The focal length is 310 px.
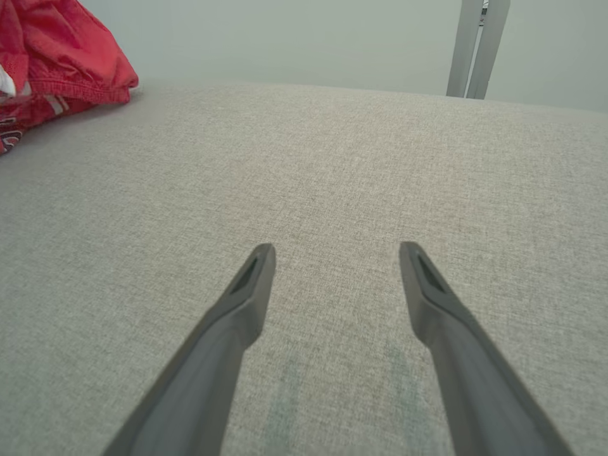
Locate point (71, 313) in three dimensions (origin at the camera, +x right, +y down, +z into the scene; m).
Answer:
(-0.134, 0.049, 0.186)

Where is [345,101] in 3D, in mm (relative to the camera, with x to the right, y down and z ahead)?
(47, -143, 348)

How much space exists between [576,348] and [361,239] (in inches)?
4.56

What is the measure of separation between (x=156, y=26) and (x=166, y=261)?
818 mm

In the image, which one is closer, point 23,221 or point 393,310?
point 393,310

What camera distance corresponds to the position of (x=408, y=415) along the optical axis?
125 millimetres

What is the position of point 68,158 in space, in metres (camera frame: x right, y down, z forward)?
(-0.229, -0.068, 0.313)

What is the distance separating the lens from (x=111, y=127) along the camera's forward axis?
0.351 metres

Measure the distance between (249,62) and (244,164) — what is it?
593 mm

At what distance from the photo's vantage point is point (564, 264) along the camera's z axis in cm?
15.9

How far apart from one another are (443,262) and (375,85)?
59.0 centimetres

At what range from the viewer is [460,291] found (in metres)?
0.157

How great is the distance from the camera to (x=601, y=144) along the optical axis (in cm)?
24.0

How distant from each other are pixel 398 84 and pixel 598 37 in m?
0.337

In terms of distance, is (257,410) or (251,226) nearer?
(257,410)

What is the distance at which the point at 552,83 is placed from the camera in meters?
0.524

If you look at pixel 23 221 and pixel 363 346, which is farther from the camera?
pixel 23 221

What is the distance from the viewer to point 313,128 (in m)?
0.297

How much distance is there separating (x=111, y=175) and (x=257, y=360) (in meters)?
0.221

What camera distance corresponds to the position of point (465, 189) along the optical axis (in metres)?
0.209

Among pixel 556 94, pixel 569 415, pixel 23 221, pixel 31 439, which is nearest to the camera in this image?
pixel 569 415

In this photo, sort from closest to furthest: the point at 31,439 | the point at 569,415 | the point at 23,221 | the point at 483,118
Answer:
the point at 569,415
the point at 31,439
the point at 23,221
the point at 483,118

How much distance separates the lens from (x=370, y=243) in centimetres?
18.6
